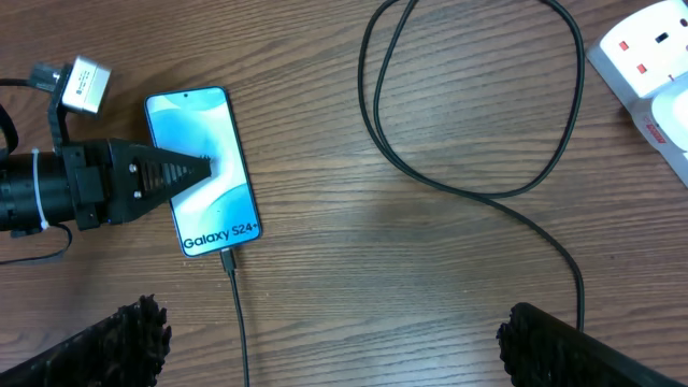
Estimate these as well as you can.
Q: Which way is the phone @ column 189, row 116 from the fingertips, left or right, and how far?
A) 153 mm left
B) 153 mm right
A: A)
Q: Which way is the charger @ column 639, row 54 from the fingertips, left or right, and how far?
A) 227 mm left
B) 227 mm right
A: B)
